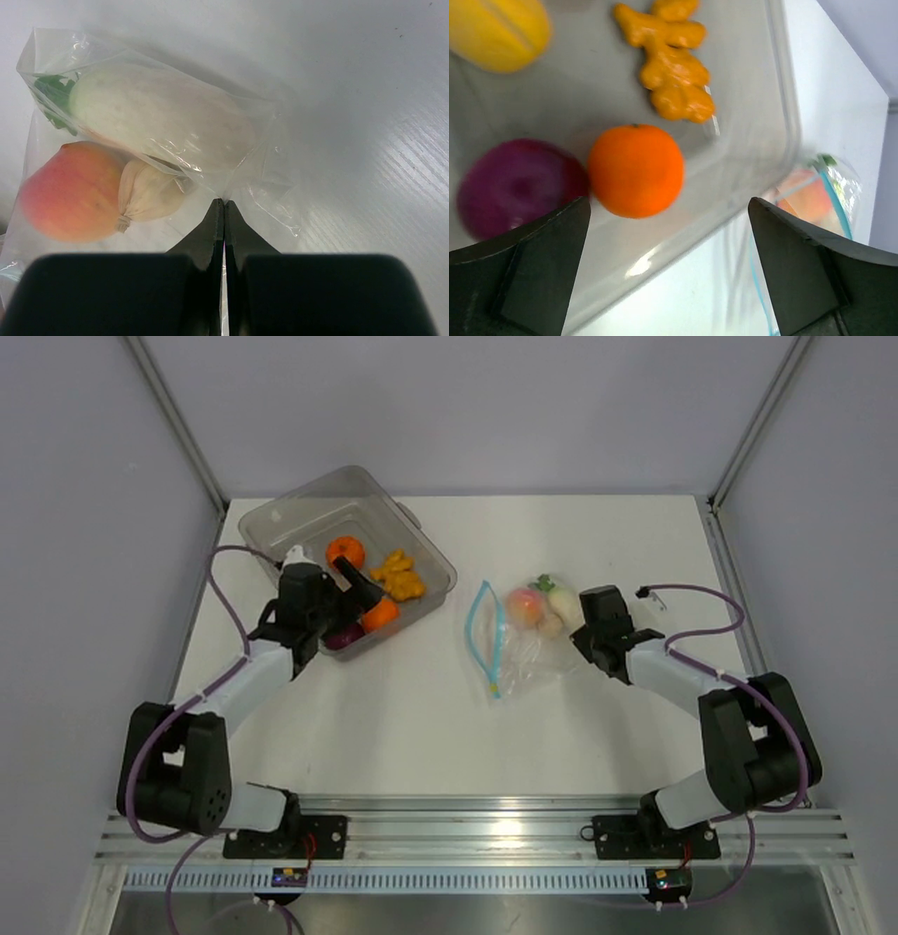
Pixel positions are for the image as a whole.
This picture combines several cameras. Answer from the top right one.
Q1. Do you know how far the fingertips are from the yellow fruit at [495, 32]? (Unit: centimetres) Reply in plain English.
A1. The yellow fruit at [495, 32] is 13.4 centimeters away.

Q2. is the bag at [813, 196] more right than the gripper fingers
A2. Yep

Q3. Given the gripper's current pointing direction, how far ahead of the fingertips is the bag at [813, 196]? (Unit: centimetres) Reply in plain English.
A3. 12.6 centimeters ahead.

